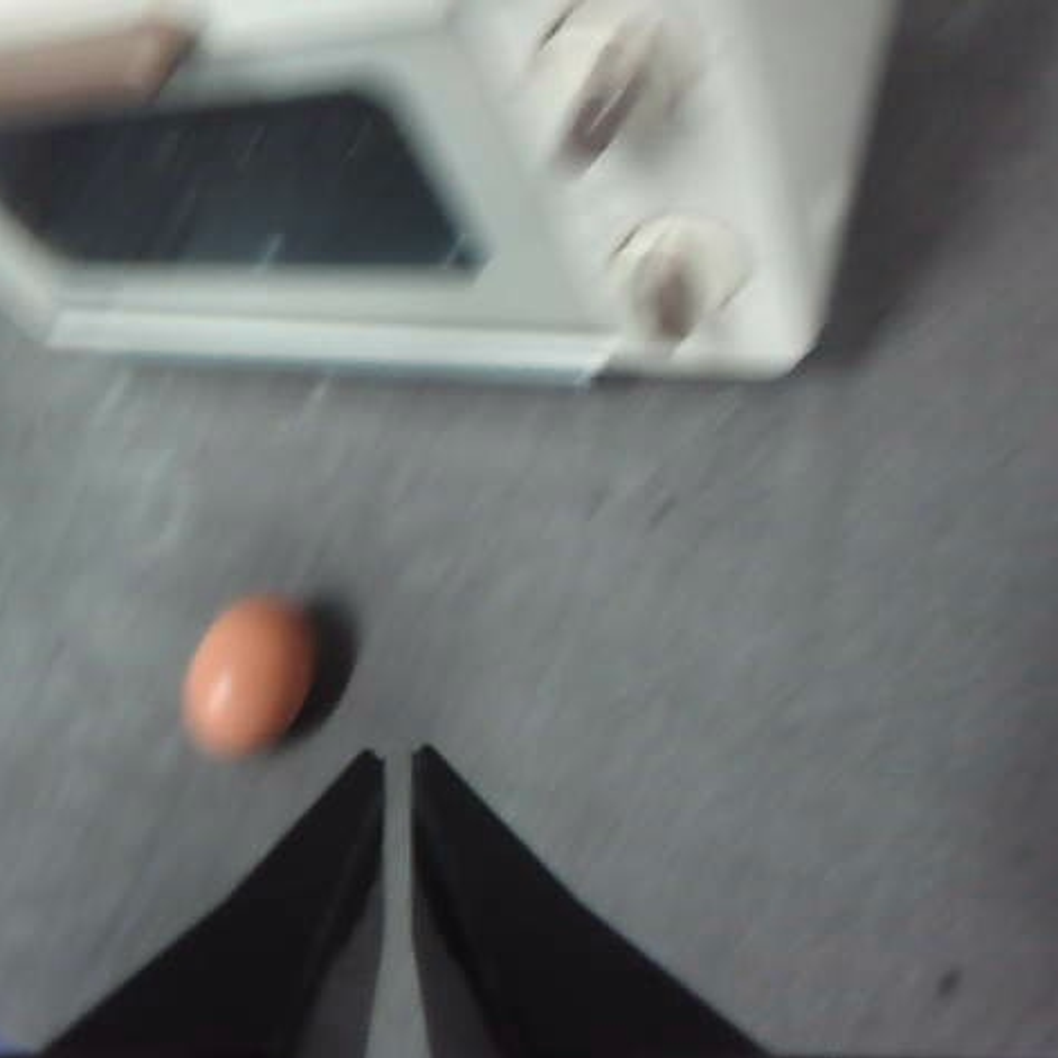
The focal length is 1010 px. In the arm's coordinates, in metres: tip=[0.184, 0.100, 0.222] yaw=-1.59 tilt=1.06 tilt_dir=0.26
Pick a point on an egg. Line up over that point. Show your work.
Egg: pixel (252, 663)
Spot straight below the gripper: (723, 1049)
Error right in the image: about -0.130 m
Error up in the image: about 0.122 m
Image right, in the arm's axes = (cos(yaw), sin(yaw)) = (cos(-1.59), sin(-1.59)) = (-0.019, -1.000)
Image up, in the arm's axes = (-sin(yaw), cos(yaw)) = (1.000, -0.019)
Move = error right * image right + error up * image up = -0.130 * (-0.019, -1.000) + 0.122 * (1.000, -0.019) = (0.124, 0.128) m
Goal = tip + move = (0.184, 0.100) + (0.124, 0.128) = (0.308, 0.228) m
Length of the move = sqrt(0.124^2 + 0.128^2) = 0.178 m
Lined up already (within 0.02 m)? 0.178 >= 0.02, so no
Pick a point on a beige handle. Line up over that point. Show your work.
Beige handle: pixel (129, 66)
Spot straight below the gripper: (723, 1049)
Error right in the image: about -0.082 m
Error up in the image: about 0.216 m
Image right, in the arm's axes = (cos(yaw), sin(yaw)) = (cos(-1.59), sin(-1.59)) = (-0.019, -1.000)
Image up, in the arm's axes = (-sin(yaw), cos(yaw)) = (1.000, -0.019)
Move = error right * image right + error up * image up = -0.082 * (-0.019, -1.000) + 0.216 * (1.000, -0.019) = (0.218, 0.078) m
Goal = tip + move = (0.184, 0.100) + (0.218, 0.078) = (0.402, 0.178) m
Length of the move = sqrt(0.218^2 + 0.078^2) = 0.232 m
Lined up already (within 0.02 m)? 0.232 >= 0.02, so no
